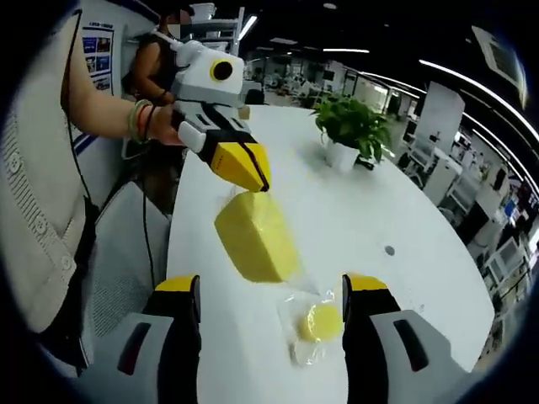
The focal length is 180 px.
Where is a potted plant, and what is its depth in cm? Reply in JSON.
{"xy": [356, 130], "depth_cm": 59.6}
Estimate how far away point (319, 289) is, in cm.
34.6
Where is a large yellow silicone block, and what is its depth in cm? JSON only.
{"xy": [251, 227], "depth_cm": 15.4}
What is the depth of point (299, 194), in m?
0.594
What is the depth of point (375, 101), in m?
4.326
